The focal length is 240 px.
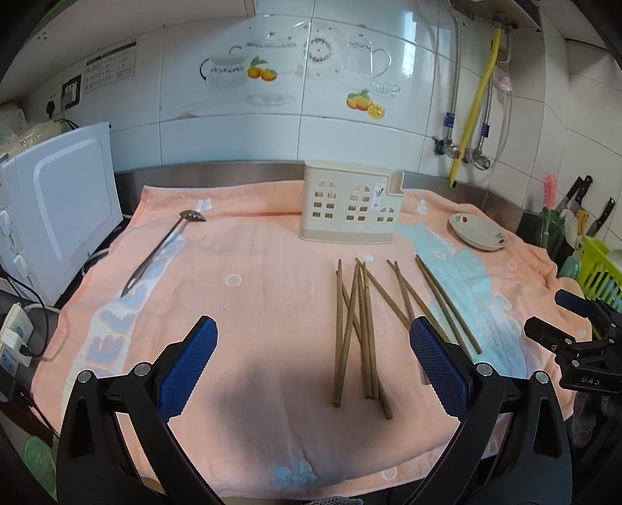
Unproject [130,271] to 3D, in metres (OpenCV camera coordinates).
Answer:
(-0.296, 0.033, 0.302)

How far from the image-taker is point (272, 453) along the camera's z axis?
14.9 cm

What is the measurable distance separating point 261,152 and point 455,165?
1.755ft

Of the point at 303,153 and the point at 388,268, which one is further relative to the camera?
the point at 303,153

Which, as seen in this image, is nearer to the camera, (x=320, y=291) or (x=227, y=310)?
(x=227, y=310)

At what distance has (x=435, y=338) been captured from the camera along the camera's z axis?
0.086 meters

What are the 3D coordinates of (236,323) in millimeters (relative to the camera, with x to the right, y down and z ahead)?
(-92, 87, 268)

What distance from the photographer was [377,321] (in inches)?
11.65

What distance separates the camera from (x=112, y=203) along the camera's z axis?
379 mm

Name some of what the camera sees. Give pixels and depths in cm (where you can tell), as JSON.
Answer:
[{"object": "green rack", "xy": [603, 272]}, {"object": "peach towel", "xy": [253, 280], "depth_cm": 33.8}, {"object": "metal slotted spoon", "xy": [142, 267], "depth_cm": 31.0}, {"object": "small dish", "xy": [480, 233], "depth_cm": 55.1}, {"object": "white microwave", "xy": [58, 210]}, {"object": "pink brush", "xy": [550, 190]}]

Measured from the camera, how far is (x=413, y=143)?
1.771 ft

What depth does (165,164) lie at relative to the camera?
1.503ft

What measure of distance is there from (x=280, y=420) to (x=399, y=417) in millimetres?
115

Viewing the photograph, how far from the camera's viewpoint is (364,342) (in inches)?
10.34

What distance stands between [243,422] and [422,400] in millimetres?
181

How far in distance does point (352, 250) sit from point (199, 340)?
1.213 feet

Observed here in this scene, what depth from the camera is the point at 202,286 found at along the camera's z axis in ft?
1.021

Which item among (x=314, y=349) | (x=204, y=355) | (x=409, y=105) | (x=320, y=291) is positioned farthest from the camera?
(x=409, y=105)
